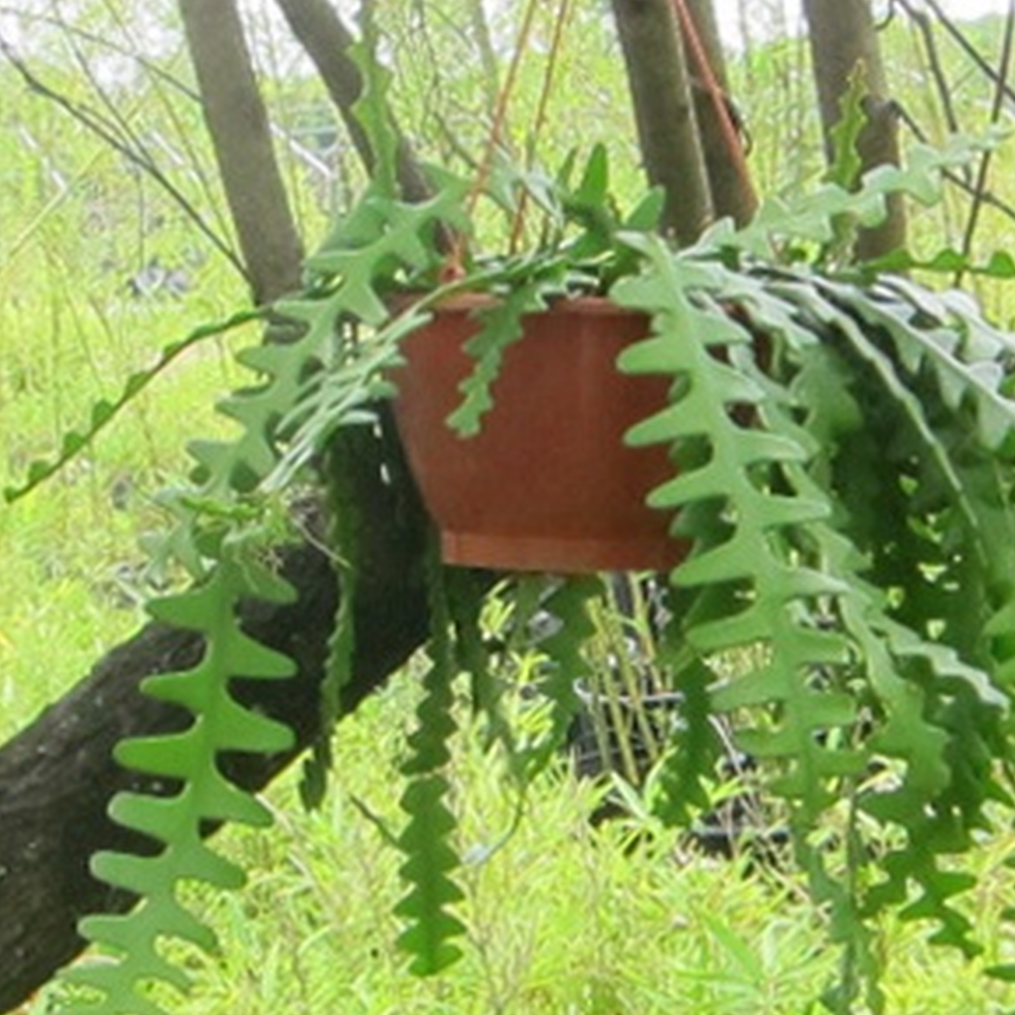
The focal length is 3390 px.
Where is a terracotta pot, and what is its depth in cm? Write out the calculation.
Pixel: (540, 442)
Endpoints: (442, 306), (631, 568)
Size in pixels = sqrt((631 - 442)^2 + (568 - 306)^2) = 323 px
Real size ≈ 20.1 cm
Distance = focal length * real size / size in pixels = 3390 * 20.1 / 323 = 211.0 cm
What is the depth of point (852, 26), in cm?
310.2
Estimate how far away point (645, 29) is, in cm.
261.0
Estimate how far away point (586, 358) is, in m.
2.092
